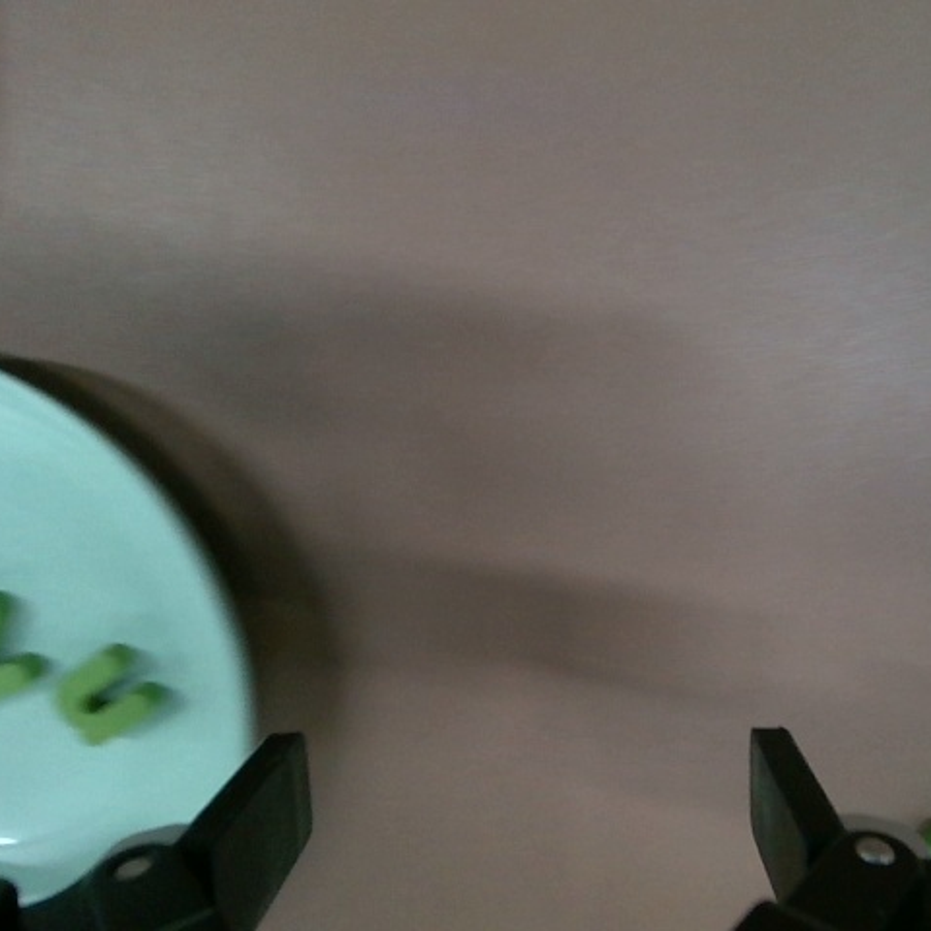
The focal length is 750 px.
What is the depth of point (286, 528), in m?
0.22
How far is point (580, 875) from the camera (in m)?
0.23
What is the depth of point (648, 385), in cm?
20.7
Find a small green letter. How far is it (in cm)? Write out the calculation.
Location: (103, 718)
Opposite edges: (84, 664), (132, 728)
Size in pixels = sqrt((132 - 84)**2 + (728 - 664)**2) = 80 px
True size ~ 2.3 cm
Distance from the camera = focal length * true size / size in pixels = 750 * 2.3 / 80 = 21.6 cm
